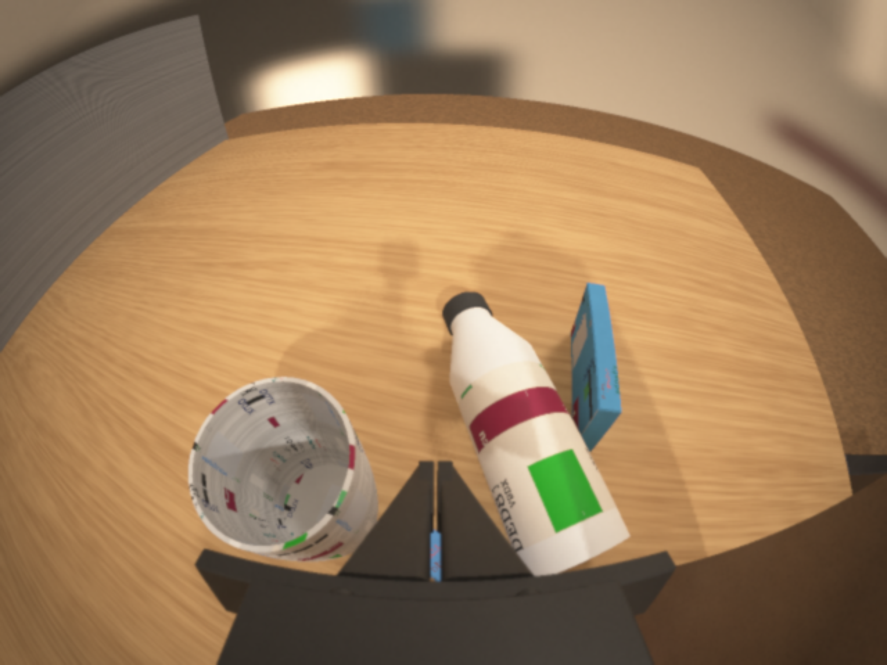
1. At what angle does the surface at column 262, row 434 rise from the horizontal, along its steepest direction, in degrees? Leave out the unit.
86
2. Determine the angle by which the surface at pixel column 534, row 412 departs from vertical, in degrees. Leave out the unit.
88
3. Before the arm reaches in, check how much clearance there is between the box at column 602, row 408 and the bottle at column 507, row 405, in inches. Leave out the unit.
0.2
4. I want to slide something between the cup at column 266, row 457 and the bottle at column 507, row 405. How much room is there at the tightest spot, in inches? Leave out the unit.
2.0
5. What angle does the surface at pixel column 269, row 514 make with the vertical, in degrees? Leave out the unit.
9
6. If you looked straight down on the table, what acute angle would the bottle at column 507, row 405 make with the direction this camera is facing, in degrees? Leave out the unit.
15
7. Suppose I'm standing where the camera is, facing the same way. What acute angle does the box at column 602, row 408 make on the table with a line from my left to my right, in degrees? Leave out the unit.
78
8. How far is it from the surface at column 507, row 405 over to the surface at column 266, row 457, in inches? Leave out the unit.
4.8
